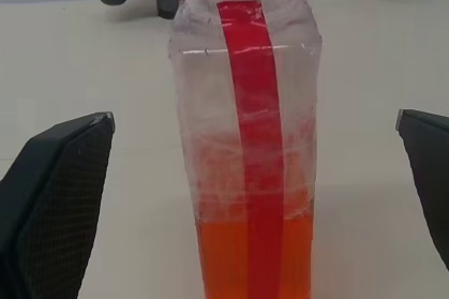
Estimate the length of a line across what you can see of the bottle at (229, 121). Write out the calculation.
Actual size ≈ 4.0 cm
Opposite edges: (179, 121), (315, 121)
Size in the image = 315 - 179 = 136 px
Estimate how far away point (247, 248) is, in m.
0.133
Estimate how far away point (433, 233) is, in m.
0.087
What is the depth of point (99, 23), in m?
0.527
